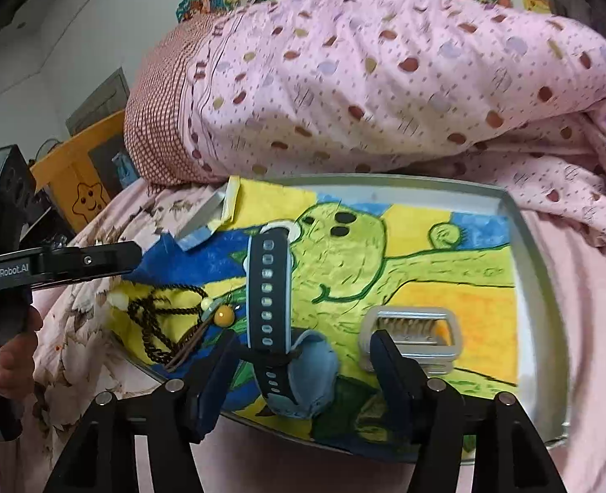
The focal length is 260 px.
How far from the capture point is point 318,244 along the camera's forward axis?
251 millimetres

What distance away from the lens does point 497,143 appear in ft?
0.747

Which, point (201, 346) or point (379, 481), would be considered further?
point (201, 346)

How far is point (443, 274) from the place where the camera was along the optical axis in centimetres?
19.0

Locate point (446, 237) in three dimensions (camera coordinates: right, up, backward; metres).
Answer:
(0.135, 0.011, -0.217)

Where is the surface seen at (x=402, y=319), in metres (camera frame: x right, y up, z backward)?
(0.061, -0.044, -0.145)

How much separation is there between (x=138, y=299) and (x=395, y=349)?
0.220 m

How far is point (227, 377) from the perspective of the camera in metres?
0.090

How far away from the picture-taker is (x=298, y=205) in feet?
0.979

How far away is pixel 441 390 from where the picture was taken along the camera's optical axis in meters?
0.065

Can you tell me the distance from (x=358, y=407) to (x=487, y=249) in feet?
0.591

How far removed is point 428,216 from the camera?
241 millimetres

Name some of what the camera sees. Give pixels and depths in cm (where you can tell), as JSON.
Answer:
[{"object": "dark perforated strap", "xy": [276, 325], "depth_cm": 10.1}, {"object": "shallow grey metal tray", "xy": [536, 269]}]

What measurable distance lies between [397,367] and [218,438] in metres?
0.129

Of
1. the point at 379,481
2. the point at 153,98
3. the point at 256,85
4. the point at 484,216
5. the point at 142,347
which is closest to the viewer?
the point at 379,481

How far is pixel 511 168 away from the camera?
226 millimetres

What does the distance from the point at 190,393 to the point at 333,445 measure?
75mm
